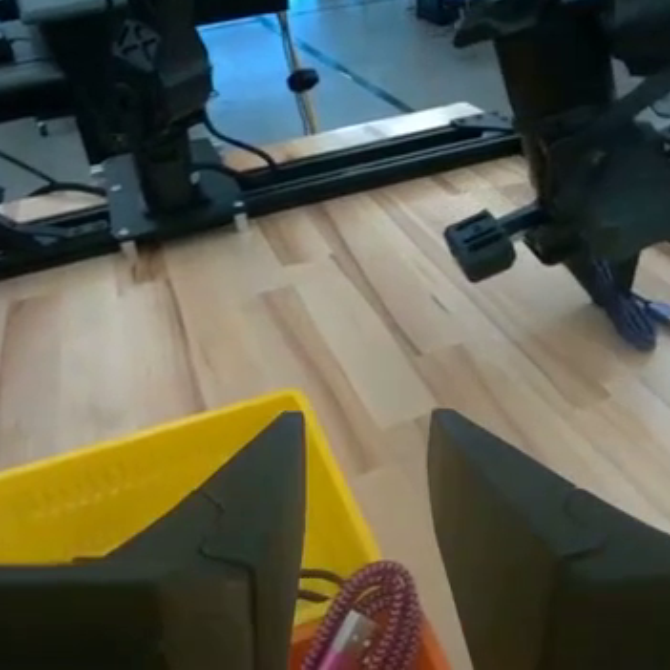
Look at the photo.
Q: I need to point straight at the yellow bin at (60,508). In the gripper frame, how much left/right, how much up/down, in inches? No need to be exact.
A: It's 5 in left and 5 in down.
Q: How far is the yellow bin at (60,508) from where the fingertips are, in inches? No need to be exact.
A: It's 9 in.
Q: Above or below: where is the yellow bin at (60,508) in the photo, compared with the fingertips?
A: The yellow bin at (60,508) appears below the fingertips in the photo.
